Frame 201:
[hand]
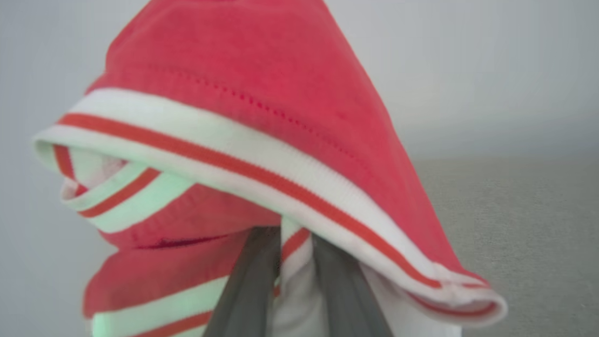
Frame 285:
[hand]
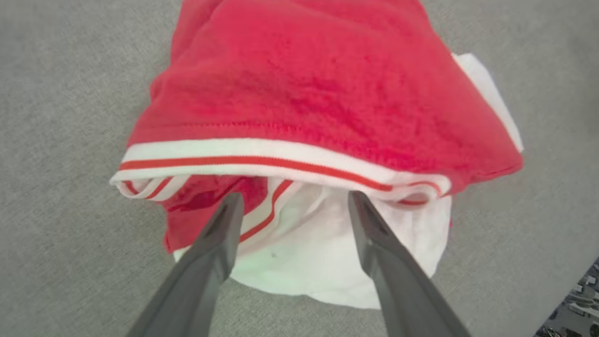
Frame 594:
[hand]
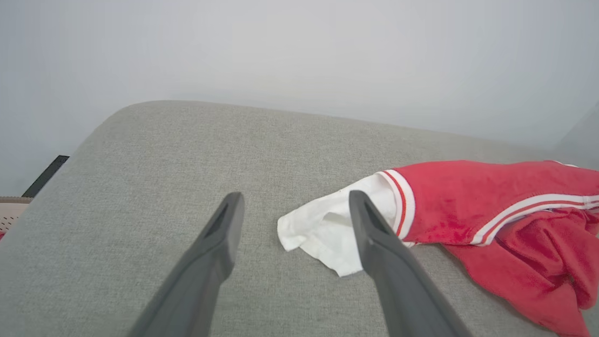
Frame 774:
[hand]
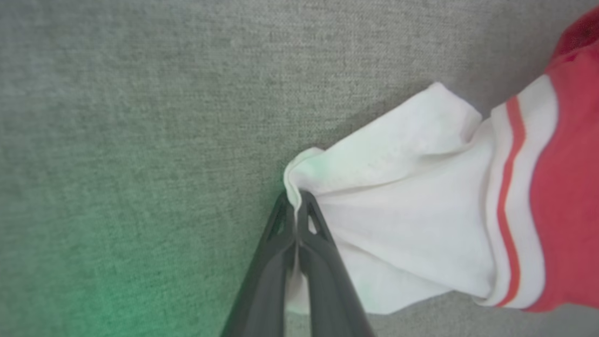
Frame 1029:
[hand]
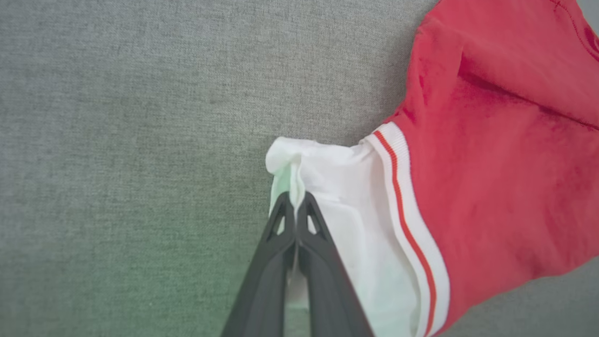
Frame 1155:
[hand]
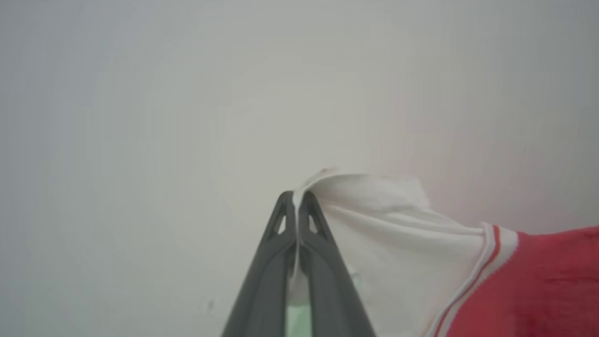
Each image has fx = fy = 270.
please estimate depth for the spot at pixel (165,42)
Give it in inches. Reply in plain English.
The picture puts the spot at pixel (165,42) at a depth of 11.8 inches.
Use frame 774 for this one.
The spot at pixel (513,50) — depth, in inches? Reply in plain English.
Measured from the camera, the spot at pixel (513,50) is 4.2 inches away.
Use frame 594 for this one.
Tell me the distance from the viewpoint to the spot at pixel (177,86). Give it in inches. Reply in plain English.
The spot at pixel (177,86) lies at roughly 21.9 inches from the camera.
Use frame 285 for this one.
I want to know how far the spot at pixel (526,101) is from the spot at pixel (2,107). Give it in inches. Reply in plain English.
The segment joining the spot at pixel (526,101) and the spot at pixel (2,107) has a length of 15.6 inches.
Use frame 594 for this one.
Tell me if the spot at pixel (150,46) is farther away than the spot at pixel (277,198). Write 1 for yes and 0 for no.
1
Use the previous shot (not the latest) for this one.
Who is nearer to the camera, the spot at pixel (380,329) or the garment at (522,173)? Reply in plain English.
In the comparison between the spot at pixel (380,329) and the garment at (522,173), the closer to the camera is the spot at pixel (380,329).
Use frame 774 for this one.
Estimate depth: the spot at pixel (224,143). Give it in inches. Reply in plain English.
In camera coordinates, the spot at pixel (224,143) has a depth of 3.1 inches.
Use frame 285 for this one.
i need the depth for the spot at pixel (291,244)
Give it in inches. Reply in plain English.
The spot at pixel (291,244) appears at a camera distance of 5.3 inches.
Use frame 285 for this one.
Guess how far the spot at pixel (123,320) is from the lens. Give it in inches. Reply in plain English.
The range from the camera to the spot at pixel (123,320) is 6.1 inches.
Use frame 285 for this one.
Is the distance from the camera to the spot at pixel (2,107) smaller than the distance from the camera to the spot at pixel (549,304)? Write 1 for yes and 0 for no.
1
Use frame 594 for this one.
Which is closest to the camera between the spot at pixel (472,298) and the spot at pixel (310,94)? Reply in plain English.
Weighing the spot at pixel (472,298) against the spot at pixel (310,94) for camera distance, the nearer is the spot at pixel (472,298).
